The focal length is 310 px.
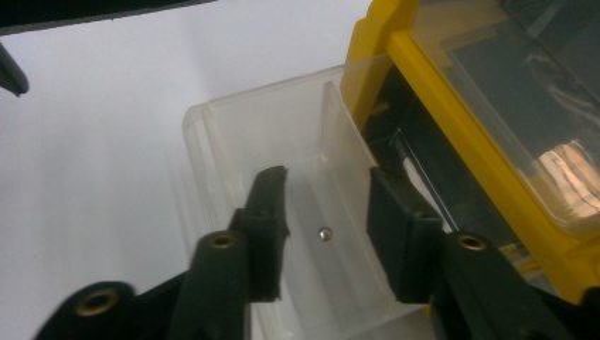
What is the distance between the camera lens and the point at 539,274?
0.116 m

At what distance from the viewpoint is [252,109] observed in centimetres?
16.7

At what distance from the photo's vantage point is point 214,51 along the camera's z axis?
0.992ft

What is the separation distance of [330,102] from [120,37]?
0.830 feet

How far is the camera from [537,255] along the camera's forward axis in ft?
0.376

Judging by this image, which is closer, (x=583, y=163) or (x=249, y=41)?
(x=583, y=163)

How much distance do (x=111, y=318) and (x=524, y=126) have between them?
0.148 metres

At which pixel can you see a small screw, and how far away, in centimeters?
[323, 234], 22.7 centimeters

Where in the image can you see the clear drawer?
[270,135]

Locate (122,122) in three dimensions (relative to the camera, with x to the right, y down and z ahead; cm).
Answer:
(-15.1, -4.0, 26.1)

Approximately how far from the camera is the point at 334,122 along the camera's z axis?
0.585 feet

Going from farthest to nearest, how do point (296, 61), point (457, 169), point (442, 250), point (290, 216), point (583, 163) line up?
1. point (296, 61)
2. point (290, 216)
3. point (457, 169)
4. point (583, 163)
5. point (442, 250)

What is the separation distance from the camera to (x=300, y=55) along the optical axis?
12.08 inches

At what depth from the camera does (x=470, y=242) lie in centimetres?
7.2

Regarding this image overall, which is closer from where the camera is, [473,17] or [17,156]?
[473,17]

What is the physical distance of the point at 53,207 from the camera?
22.6 cm

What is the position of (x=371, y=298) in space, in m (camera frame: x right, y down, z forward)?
(0.049, 0.088, 0.209)

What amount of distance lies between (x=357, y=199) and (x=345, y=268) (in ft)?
0.175

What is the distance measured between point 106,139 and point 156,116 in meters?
0.043
